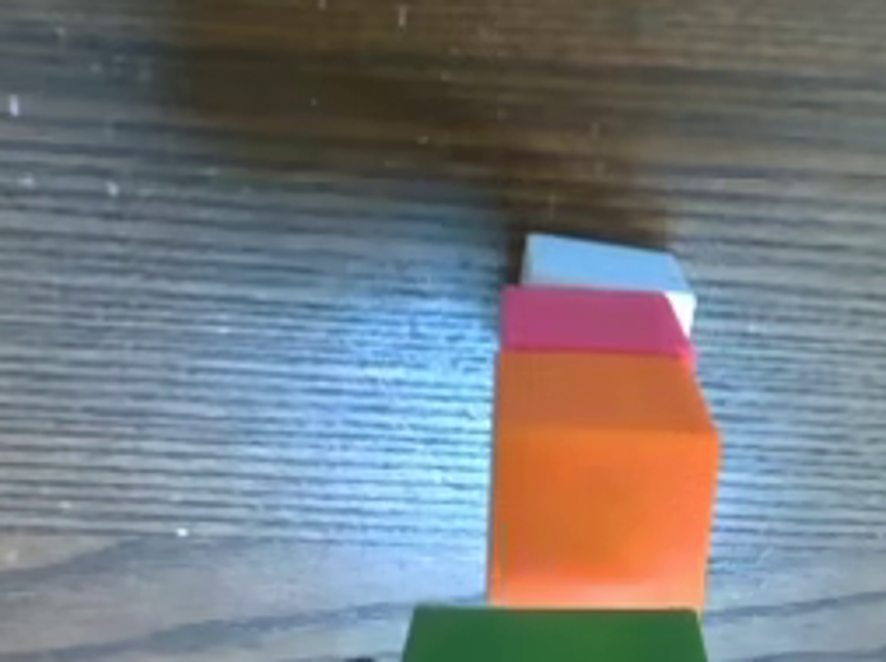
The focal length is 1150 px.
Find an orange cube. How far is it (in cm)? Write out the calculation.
Position in the image: (607, 439)
Opposite edges: (490, 477), (714, 484)
Apparent size = sqrt((714 - 490)^2 + (484 - 477)^2) = 224 px
Real size ≈ 2.4 cm
Depth = focal length * real size / apparent size = 1150 * 2.4 / 224 = 12.3 cm
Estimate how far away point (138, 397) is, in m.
0.204
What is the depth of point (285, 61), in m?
0.186
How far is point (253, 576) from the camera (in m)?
0.218
